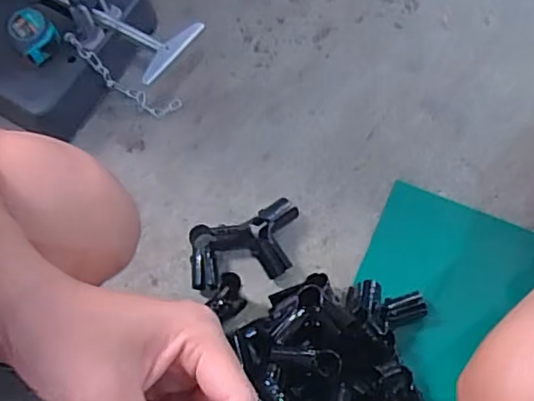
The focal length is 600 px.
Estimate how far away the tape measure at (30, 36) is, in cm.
79.6
